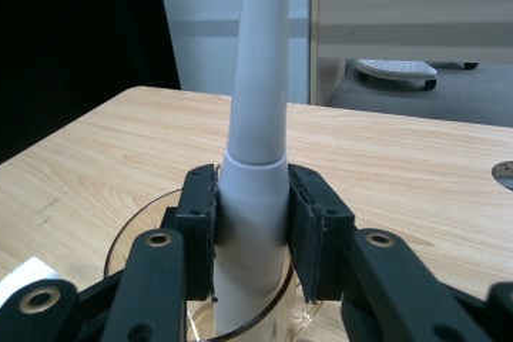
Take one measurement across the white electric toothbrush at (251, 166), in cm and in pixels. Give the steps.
Physical span ≈ 1.8 cm
Opposite edges: (222, 165), (286, 169)
Apparent span = sqrt((286 - 222)^2 + (169 - 165)^2) = 64 px
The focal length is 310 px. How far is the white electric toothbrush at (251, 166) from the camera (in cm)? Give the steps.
Distance = focal length * physical span / apparent span = 310 * 1.8 / 64 = 8.7 cm
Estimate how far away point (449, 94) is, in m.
1.427
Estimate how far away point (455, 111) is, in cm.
131.3
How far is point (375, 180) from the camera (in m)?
0.283
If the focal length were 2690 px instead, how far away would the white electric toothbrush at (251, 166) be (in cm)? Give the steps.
Distance = focal length * physical span / apparent span = 2690 * 1.8 / 64 = 75.7 cm
